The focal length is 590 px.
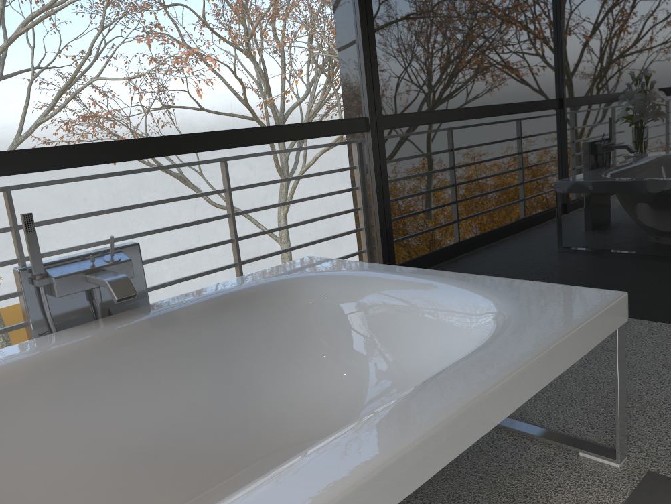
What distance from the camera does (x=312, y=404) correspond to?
6.77 ft

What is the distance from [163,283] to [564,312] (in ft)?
15.6

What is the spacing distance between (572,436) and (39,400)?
5.23ft

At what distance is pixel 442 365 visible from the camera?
6.01ft

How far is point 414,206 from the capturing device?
11.8ft

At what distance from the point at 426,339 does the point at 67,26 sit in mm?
3405

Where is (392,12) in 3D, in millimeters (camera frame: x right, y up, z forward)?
(326, 1382, 3411)

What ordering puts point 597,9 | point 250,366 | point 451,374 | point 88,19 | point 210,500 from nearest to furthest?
1. point 451,374
2. point 210,500
3. point 250,366
4. point 597,9
5. point 88,19

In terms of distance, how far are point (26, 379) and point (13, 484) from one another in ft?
0.88

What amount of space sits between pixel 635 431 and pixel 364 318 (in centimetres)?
93

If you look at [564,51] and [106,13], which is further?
[106,13]

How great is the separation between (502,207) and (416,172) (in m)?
0.59

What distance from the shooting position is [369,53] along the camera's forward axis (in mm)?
3585

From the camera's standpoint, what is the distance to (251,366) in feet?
6.79

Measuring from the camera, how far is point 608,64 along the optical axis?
8.69 feet

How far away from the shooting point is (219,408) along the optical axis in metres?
1.95

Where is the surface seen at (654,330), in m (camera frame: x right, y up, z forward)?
(1.43, -0.35, 2.66)

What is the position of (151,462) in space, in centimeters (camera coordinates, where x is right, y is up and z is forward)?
(-54, -62, 175)

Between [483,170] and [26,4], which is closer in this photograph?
[483,170]

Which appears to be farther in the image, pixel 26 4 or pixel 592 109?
pixel 26 4

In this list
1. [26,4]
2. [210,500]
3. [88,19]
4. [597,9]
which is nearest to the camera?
[210,500]

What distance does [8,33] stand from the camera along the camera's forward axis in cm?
372

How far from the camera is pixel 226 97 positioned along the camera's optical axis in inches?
184
